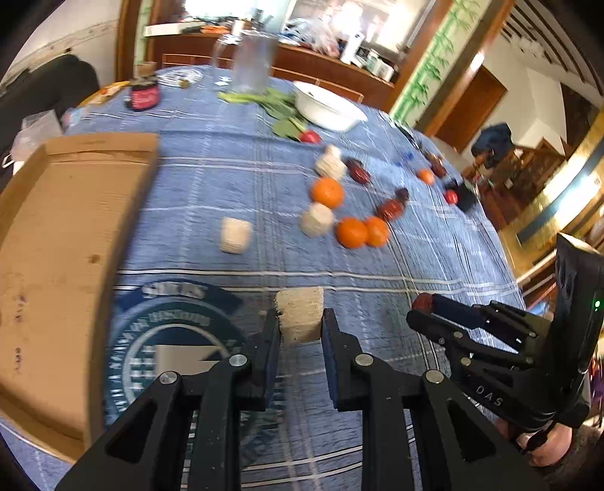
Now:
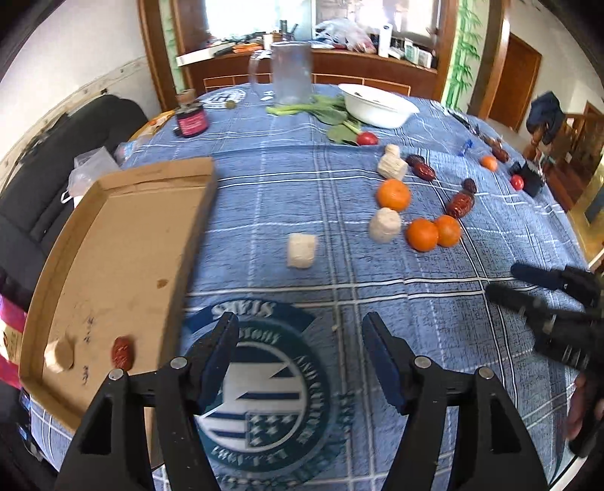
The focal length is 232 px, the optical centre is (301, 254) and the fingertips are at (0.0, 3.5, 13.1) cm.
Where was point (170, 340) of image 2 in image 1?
[101, 319]
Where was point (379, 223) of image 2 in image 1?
[311, 218]
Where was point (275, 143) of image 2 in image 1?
[221, 129]
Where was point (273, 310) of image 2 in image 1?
[204, 293]
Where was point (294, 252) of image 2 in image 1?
[228, 237]
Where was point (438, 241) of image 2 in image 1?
[366, 240]
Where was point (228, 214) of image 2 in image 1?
[165, 193]
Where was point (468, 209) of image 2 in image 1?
[398, 214]
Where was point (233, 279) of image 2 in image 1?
[166, 259]
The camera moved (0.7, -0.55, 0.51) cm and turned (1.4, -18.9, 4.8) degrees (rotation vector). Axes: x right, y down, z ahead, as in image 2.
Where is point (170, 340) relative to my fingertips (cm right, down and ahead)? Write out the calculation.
Match in image 1: (101, 319)
Lens distortion: too large to triangulate
Depth ≈ 14.2 cm
Right of the camera ≈ -9.6 cm
Down from the camera ≈ 6.3 cm
Offset = (right, down, depth) - fingertips = (-9.6, 6.3, 14.2) - (0.0, 3.5, 13.1) = (-9.6, 2.8, 1.1) cm
Between the fingers? no
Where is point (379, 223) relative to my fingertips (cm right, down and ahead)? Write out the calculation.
Match in image 1: (311, 218)
Lens distortion: too large to triangulate
Depth ≈ 19.2 cm
Right of the camera ≈ 6.8 cm
Down from the camera ≈ -2.6 cm
Offset = (right, down, depth) - fingertips = (6.8, -2.6, 19.2) - (0.0, 3.5, 13.1) = (6.8, -6.1, 6.1) cm
Between the fingers? no
